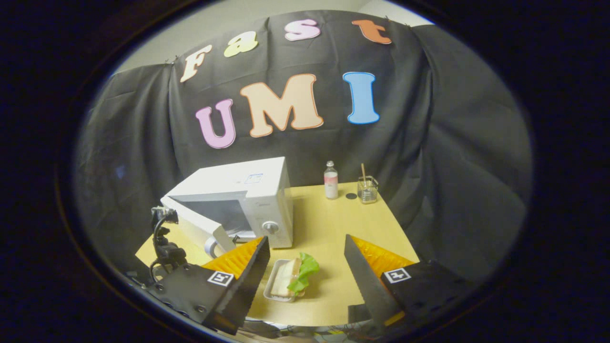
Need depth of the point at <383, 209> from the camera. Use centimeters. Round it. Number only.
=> 55
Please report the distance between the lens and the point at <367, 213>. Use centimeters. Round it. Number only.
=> 55
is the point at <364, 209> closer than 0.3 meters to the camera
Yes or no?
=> No
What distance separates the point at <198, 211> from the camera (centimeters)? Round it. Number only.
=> 52
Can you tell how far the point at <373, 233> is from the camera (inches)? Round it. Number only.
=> 18
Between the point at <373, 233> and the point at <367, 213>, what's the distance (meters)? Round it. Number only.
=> 0.11
